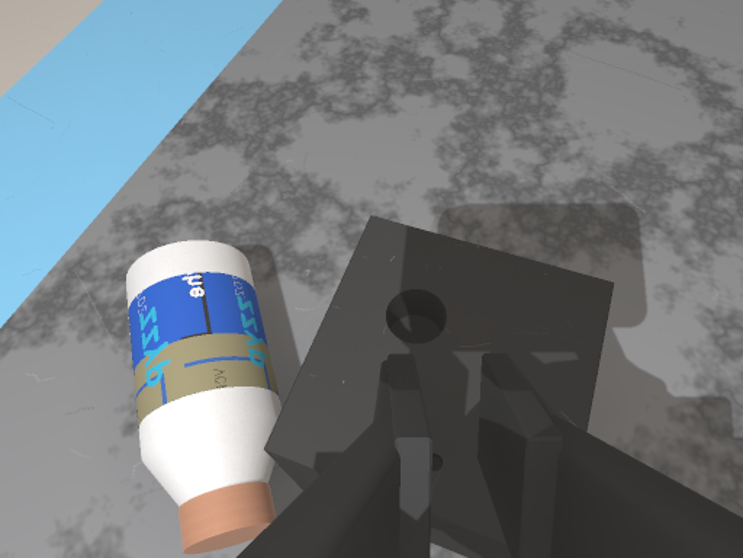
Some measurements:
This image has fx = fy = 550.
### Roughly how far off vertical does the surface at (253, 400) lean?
About 42°.

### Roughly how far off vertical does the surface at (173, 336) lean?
About 84°.

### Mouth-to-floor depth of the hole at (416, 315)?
About 1.8 cm.

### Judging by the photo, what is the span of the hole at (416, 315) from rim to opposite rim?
About 1.8 cm.

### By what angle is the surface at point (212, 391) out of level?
About 17°.

